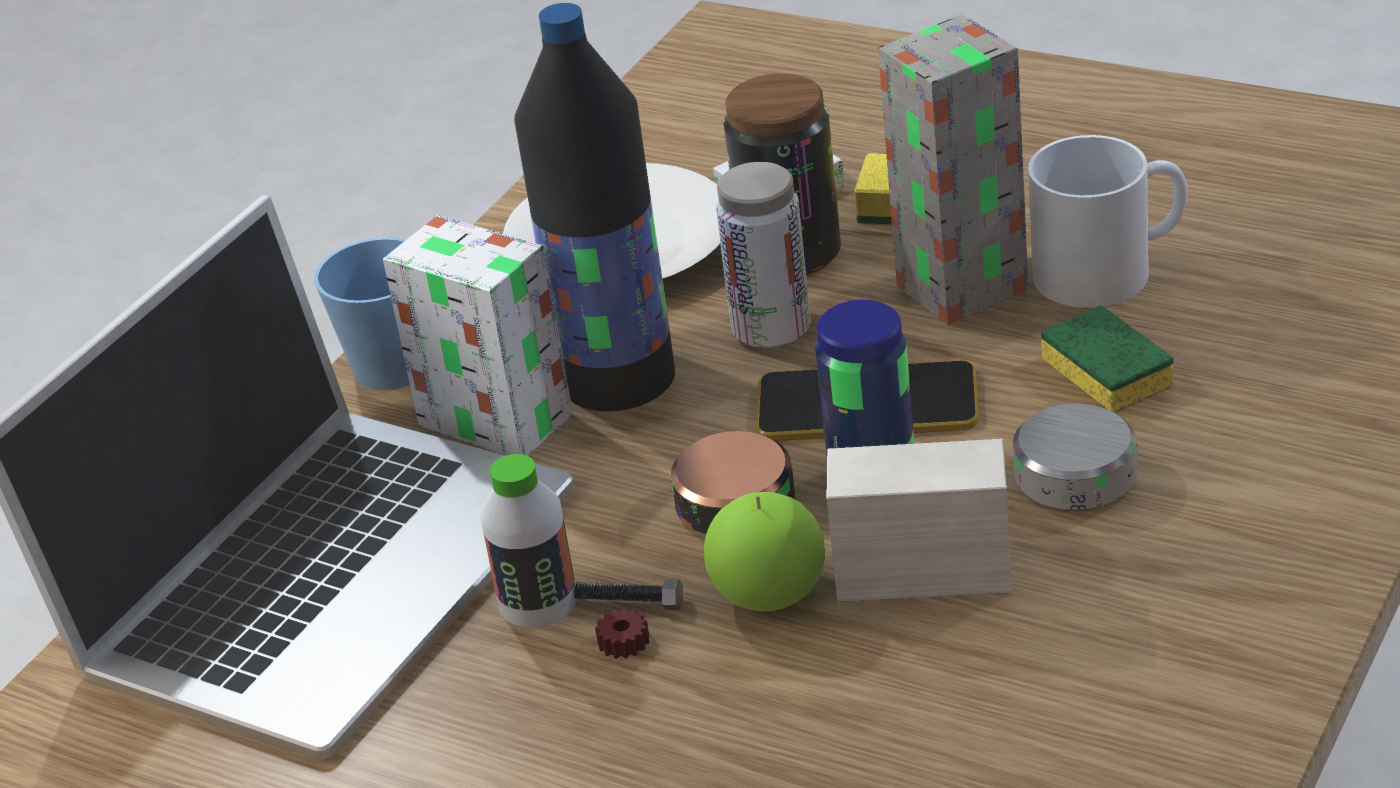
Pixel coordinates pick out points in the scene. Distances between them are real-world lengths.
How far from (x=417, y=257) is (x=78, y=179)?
1828mm

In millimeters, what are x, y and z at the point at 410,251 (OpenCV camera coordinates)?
(-208, -102, 1890)

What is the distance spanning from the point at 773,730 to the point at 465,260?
1.397ft

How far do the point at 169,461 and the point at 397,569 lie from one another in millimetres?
175

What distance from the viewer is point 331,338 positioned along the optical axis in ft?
10.506

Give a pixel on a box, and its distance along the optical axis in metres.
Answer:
(955,167), 1.933 metres

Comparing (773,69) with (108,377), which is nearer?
(108,377)

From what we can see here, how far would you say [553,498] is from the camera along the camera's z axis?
1.747 m

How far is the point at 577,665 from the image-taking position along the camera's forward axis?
174.1cm

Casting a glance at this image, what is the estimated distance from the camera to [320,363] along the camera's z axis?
194.9 centimetres

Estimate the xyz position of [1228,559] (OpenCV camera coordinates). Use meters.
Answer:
(0.352, 0.110, 1.755)

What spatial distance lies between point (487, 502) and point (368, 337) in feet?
0.933

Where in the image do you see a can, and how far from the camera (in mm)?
[727, 474], 1831 mm

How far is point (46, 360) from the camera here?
3232 millimetres

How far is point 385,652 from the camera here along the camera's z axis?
5.756 feet

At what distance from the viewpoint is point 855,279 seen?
207.1 cm

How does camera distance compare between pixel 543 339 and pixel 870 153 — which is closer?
pixel 543 339

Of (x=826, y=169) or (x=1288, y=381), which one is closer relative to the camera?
(x=1288, y=381)

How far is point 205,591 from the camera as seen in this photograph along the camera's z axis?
71.94 inches
